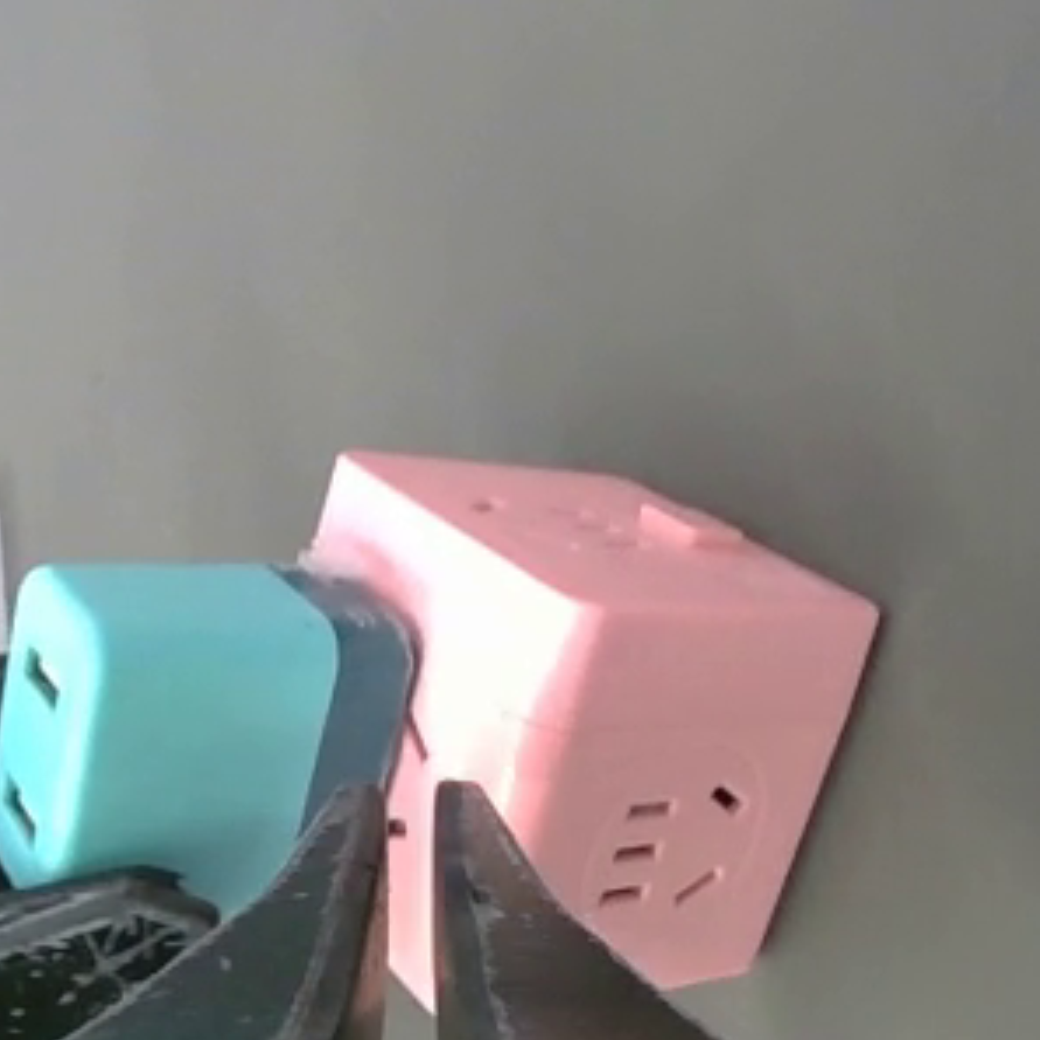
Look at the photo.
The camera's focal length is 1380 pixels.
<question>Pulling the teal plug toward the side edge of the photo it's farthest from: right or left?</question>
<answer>right</answer>
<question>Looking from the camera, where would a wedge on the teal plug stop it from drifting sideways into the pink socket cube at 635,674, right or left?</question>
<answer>right</answer>
